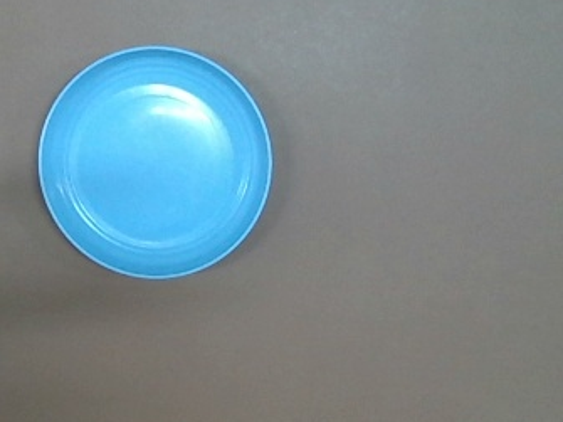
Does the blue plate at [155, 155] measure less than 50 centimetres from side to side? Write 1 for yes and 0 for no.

1

